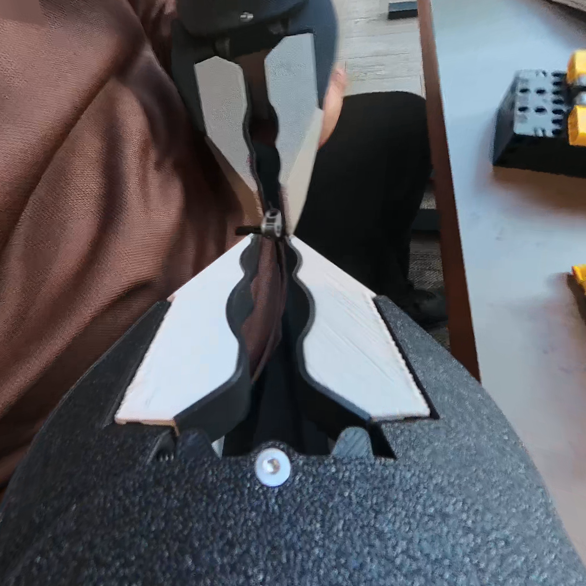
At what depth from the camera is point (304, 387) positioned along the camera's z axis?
74 millimetres

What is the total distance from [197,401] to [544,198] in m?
0.211

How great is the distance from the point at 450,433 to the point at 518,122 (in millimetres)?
186

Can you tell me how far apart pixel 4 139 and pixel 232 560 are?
0.156 meters

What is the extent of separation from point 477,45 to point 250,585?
0.336m

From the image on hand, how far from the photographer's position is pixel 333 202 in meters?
0.341

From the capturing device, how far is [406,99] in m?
0.397

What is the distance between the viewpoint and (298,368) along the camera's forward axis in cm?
7.8

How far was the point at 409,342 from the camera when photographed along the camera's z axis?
84 millimetres

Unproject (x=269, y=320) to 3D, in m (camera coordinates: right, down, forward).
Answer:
(-0.020, 0.021, 0.247)

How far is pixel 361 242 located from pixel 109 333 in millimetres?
276

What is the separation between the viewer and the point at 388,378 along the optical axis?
0.075m

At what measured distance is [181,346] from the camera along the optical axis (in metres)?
0.079

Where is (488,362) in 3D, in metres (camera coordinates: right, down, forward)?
(0.089, 0.031, 0.149)

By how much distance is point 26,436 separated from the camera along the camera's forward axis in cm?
12.7

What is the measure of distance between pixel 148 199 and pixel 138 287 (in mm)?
48

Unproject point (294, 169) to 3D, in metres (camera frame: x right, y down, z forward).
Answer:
(0.000, -0.062, 0.149)

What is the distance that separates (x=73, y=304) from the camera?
0.415 feet
